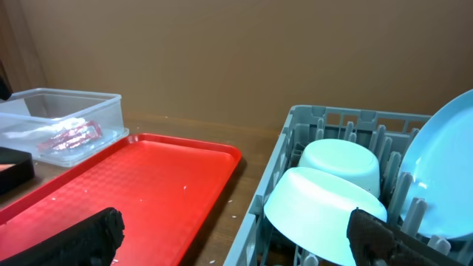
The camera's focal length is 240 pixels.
Is 70 millimeters more than the distance from the fingertips to the rack located at (254, 205)? Yes or no?
no
